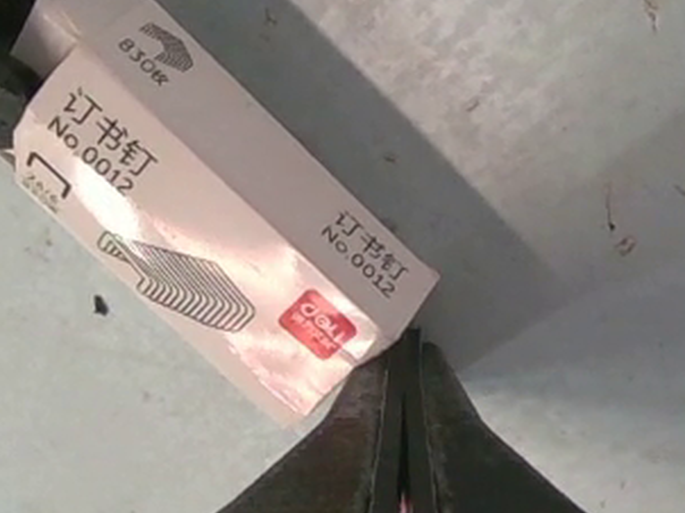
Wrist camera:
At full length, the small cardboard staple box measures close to 61 millimeters.
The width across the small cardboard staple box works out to 30 millimeters.
